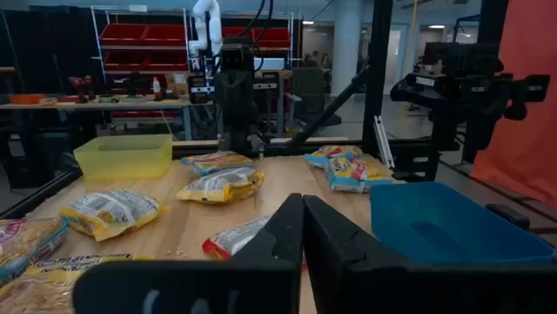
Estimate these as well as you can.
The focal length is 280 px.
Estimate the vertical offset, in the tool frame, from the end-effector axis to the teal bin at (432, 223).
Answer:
Down by 20.3 cm
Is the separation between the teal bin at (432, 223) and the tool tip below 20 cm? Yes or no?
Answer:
No
